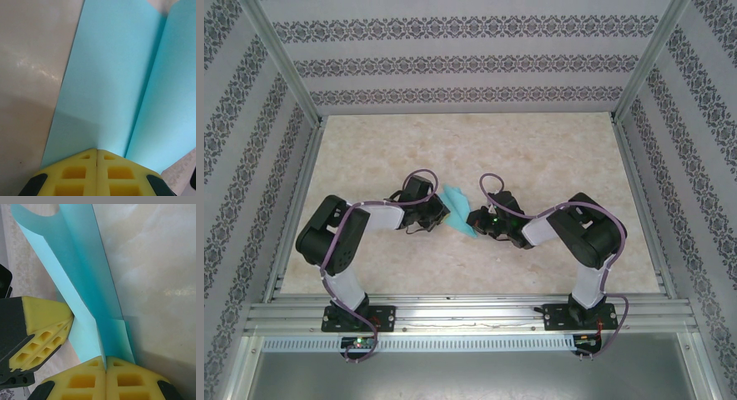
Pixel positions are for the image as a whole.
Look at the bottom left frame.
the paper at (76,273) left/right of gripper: left
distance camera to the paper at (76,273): 105 mm
